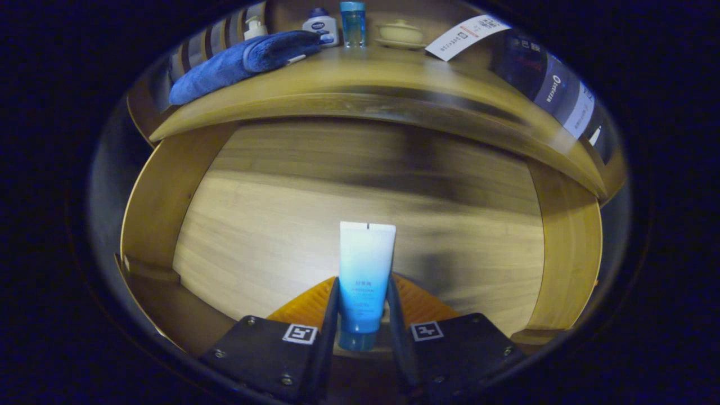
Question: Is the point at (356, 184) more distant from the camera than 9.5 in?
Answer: no

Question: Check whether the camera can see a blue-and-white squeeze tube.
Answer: yes

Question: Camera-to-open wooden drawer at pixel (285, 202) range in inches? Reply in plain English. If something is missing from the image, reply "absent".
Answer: From the lens, the open wooden drawer at pixel (285, 202) is about 7.0 in away.

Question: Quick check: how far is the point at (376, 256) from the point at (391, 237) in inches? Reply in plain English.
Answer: The vector from the point at (376, 256) to the point at (391, 237) has a length of 0.7 in.

